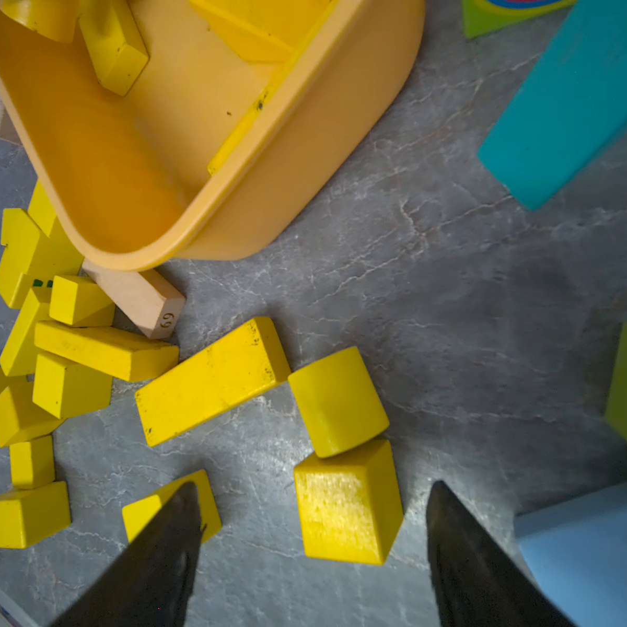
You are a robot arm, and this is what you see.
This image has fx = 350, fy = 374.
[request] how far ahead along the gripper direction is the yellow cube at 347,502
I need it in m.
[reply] 0.016 metres.
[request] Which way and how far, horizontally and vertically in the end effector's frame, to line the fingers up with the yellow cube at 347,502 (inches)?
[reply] Right: 0.5 inches, down: 0.8 inches.
